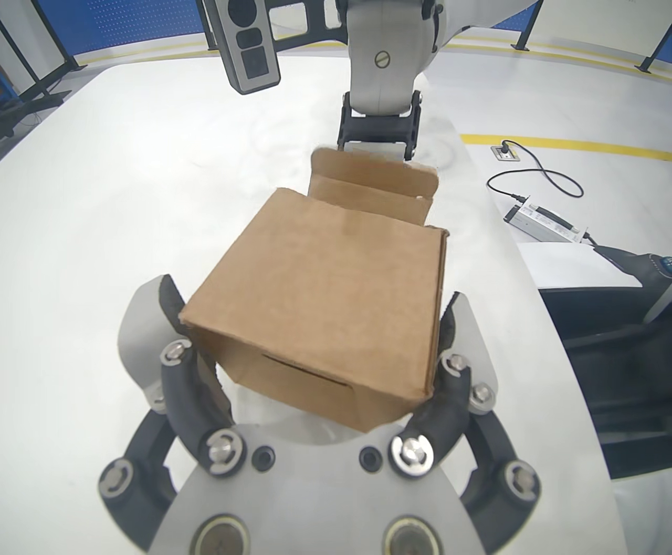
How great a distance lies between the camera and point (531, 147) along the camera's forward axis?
129.5cm

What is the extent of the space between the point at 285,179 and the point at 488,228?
200 millimetres

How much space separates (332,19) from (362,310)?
22.7 centimetres

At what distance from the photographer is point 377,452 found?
0.06 m

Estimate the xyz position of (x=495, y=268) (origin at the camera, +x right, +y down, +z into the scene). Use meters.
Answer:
(0.143, -0.011, 0.201)

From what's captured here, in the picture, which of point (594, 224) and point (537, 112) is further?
point (537, 112)

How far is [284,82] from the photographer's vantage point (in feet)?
1.24

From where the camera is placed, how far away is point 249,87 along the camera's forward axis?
0.17 m

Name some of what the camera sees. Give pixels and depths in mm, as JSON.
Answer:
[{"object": "carton", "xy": [337, 283], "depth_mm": 95}]

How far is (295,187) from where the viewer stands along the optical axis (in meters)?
0.25

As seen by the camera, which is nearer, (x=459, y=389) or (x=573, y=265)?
(x=459, y=389)

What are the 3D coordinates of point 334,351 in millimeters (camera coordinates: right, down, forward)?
(4, 22, 80)

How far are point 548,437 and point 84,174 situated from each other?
1.525 ft

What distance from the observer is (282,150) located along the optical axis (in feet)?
0.92

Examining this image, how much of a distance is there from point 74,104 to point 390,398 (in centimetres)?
59.6

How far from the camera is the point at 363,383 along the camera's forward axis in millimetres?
76

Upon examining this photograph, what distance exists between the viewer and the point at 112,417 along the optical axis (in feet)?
0.46
